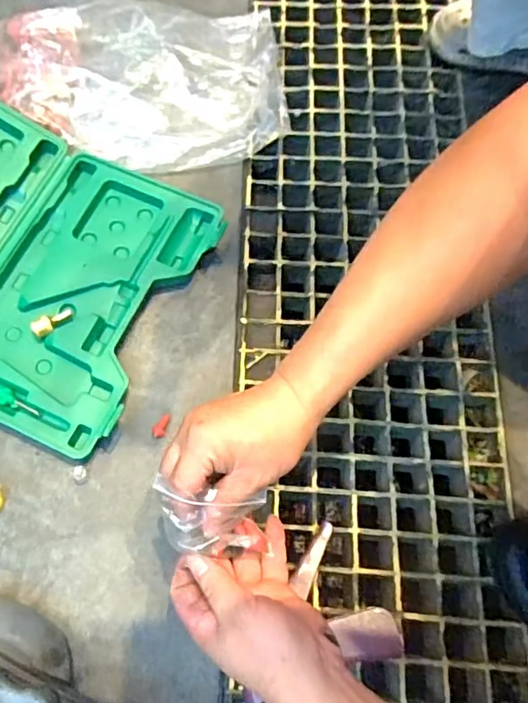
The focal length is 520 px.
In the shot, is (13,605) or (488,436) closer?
(13,605)

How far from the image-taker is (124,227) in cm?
62.5

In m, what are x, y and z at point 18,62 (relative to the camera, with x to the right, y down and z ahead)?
(-0.301, -0.342, 0.657)

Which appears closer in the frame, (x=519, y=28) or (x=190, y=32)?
(x=519, y=28)

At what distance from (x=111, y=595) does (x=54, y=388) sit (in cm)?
22.0

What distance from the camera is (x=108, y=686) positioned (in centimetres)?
41.1

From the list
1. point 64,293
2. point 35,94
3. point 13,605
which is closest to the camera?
point 13,605

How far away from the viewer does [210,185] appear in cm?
69.1

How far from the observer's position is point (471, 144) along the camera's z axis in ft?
1.151

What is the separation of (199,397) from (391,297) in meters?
0.266

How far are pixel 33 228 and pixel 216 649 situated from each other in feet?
1.654

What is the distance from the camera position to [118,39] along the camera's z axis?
70.1 cm

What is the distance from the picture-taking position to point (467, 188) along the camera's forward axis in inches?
13.40

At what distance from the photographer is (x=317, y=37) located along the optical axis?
2.651 feet

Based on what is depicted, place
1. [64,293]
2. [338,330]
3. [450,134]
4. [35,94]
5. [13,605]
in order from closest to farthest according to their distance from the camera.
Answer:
1. [338,330]
2. [13,605]
3. [64,293]
4. [35,94]
5. [450,134]

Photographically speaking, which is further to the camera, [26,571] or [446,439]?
[446,439]

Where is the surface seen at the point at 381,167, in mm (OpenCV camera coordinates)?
(135, -216, 724)

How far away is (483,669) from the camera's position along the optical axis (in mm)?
466

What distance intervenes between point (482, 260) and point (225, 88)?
20.52 inches

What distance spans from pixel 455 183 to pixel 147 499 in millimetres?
357

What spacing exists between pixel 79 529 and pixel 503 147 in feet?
1.440

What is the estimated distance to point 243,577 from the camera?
1.227ft

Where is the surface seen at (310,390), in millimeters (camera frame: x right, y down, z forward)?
(29, 29, 363)
